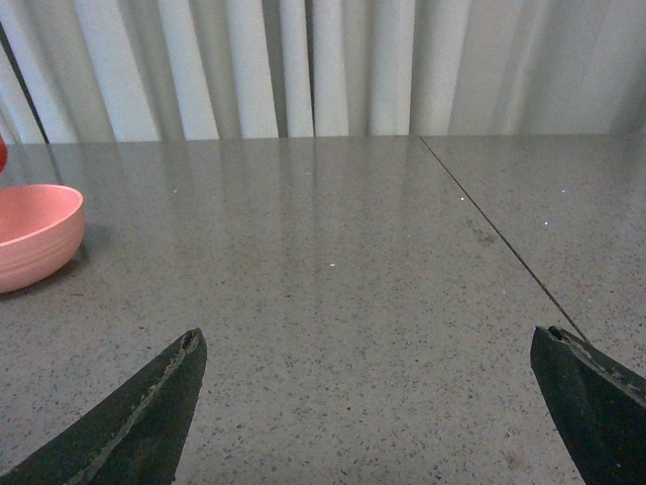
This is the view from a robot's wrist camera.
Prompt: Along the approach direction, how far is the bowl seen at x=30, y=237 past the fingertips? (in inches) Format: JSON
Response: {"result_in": 7.4}

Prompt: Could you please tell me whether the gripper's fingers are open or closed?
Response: They are open.

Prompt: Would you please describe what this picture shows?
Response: A pink bowl sits at the left edge of a speckled grey surface, with pale vertical panels or curtain folds behind it and two dark gripper fingers in the foreground.

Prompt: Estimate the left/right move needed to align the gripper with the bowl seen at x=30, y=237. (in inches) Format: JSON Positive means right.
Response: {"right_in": -9.1}

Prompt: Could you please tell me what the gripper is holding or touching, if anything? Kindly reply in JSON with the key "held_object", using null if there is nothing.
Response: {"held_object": null}

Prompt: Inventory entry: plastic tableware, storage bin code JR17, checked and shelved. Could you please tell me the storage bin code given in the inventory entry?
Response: The storage bin code is JR17.

